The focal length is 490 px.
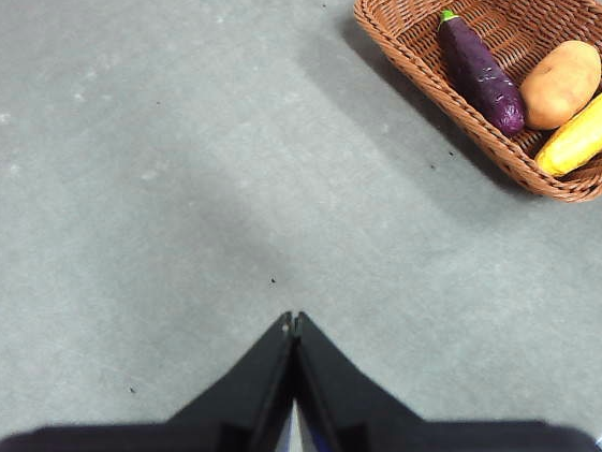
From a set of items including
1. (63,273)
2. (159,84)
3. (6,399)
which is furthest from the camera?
(159,84)

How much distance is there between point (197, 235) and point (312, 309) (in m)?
0.131

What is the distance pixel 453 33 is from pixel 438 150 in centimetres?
13.1

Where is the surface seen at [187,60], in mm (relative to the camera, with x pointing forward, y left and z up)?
(557, 130, 188)

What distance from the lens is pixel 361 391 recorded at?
87mm

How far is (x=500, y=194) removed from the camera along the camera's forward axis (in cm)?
46.5

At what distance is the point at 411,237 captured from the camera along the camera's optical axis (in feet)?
1.477

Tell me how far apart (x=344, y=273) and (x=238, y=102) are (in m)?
0.224

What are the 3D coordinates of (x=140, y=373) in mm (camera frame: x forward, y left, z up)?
(409, 136, -124)

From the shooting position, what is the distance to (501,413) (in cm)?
38.6

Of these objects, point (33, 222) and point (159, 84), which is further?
point (159, 84)

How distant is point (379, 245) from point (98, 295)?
10.24 inches

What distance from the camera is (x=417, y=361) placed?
40.4 cm

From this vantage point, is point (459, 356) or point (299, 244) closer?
point (459, 356)

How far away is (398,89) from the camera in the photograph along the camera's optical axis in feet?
1.716

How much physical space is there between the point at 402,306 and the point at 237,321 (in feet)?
0.474

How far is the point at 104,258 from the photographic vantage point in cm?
45.6

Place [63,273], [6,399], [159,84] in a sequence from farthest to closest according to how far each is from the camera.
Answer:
[159,84] → [63,273] → [6,399]

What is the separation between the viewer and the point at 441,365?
402mm

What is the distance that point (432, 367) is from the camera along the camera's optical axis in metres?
0.402

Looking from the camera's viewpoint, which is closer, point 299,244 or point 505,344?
point 505,344

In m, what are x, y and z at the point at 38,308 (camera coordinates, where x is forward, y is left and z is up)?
(0.437, 0.237, -0.075)
